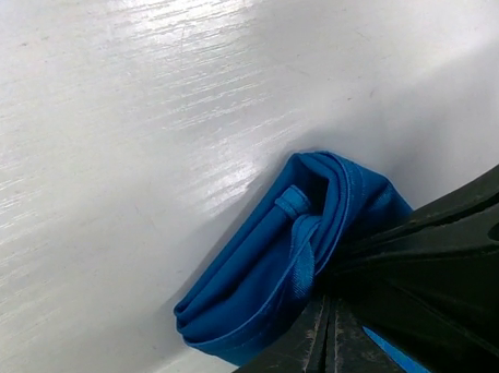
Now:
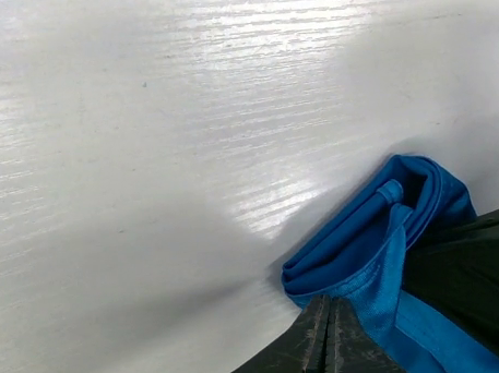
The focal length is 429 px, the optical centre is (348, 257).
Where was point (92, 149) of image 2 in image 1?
out of view
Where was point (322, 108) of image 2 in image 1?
[188, 105]
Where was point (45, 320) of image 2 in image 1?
out of view
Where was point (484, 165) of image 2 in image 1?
[417, 138]
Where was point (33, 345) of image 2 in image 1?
out of view
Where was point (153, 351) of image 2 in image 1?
out of view
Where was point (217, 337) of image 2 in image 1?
out of view
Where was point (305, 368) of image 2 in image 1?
on the gripper
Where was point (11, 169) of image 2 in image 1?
out of view
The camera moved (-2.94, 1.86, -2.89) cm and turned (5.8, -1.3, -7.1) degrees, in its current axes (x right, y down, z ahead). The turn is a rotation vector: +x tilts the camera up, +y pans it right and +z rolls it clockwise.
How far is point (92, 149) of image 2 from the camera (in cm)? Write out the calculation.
In image 1: out of view, so can't triangulate
Depth: about 12.5 cm
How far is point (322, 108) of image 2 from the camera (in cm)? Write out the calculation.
In image 1: (188, 105)
Lens distortion: small
Without the rotation = (188, 105) rotated by (-5.8, 1.3, 7.1) degrees = (220, 136)
Parallax in x = 220 - 322 = -102 px
Pixels from centre = 220 - 348 = -128 px
Depth = (focal length * move right - pixels from centre * move ahead) / parallax = (429 * (-2.94) - (-128) * (-2.89)) / (-102) = (-1261.26 - 369.92) / (-102) = -1631.18 / (-102) = 16.0 cm
